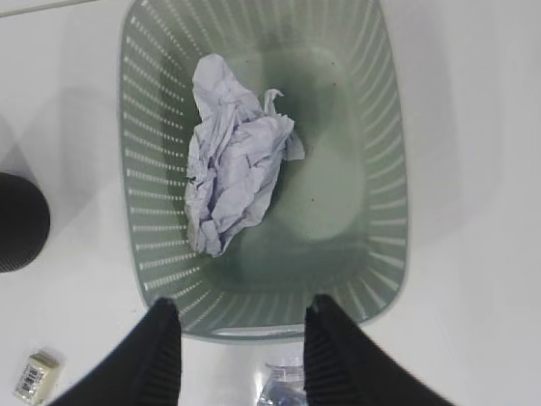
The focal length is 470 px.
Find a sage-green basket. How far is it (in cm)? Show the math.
Position in the image: (387, 190)
Edges: (123, 169), (406, 169)
Size in pixels = 406 − 123 = 283 px
Physical size ≈ 16.0 cm
Distance = focal length × physical size / size in pixels = 470 × 16.0 / 283 = 26.6 cm
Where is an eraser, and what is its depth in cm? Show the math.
Position in the image: (37, 376)
Edges: (23, 372), (54, 385)
Size in pixels = √((54 − 23)² + (385 − 372)²) = 34 px
Physical size ≈ 2.5 cm
Distance = focal length × physical size / size in pixels = 470 × 2.5 / 34 = 34.6 cm
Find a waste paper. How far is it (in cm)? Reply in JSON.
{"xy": [231, 167], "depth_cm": 31.1}
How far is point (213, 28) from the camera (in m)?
0.327
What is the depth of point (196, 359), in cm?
35.3
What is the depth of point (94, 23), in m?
0.382
